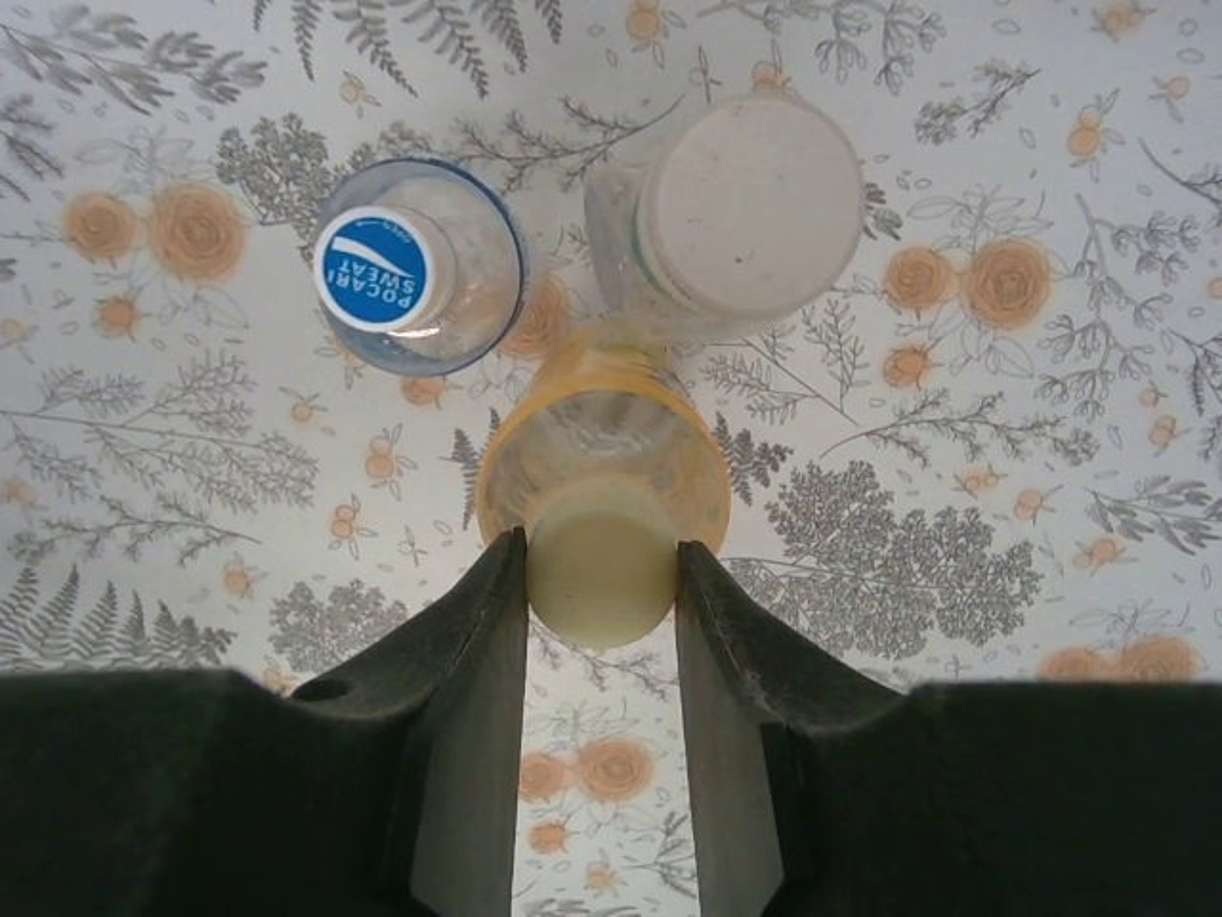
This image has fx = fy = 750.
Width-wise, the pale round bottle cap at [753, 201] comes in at 0.038m.
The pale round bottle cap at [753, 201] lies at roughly 0.132m from the camera.
